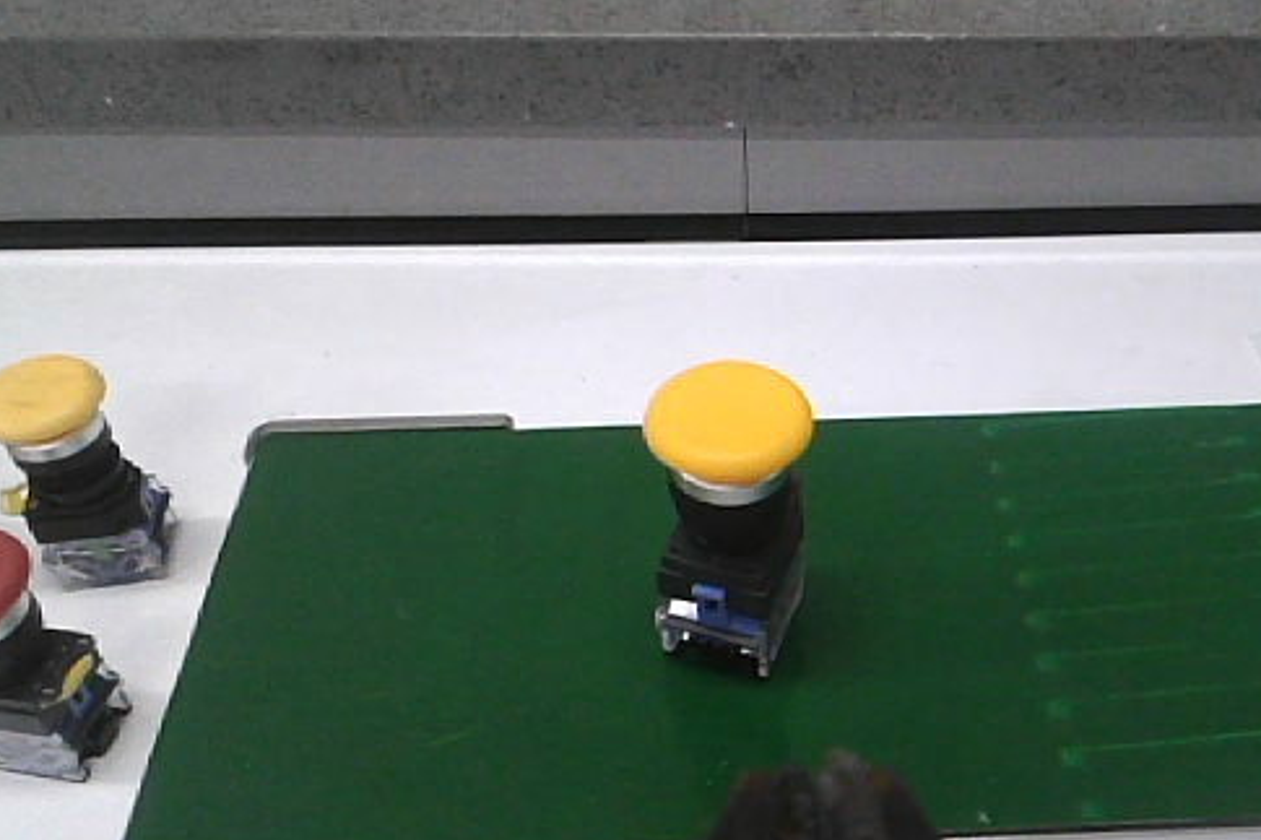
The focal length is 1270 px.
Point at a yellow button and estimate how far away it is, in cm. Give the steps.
Position in the image: (726, 422)
Edges: (646, 422), (812, 422)
Span in the image = 812 - 646 = 166 px
Actual span: about 3.8 cm
Distance from the camera = focal length * actual span / span in the image = 1270 * 3.8 / 166 = 29.1 cm
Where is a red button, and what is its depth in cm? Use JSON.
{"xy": [6, 560], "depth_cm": 34.4}
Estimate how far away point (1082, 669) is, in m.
0.33
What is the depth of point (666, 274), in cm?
56.4
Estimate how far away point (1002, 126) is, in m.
0.55
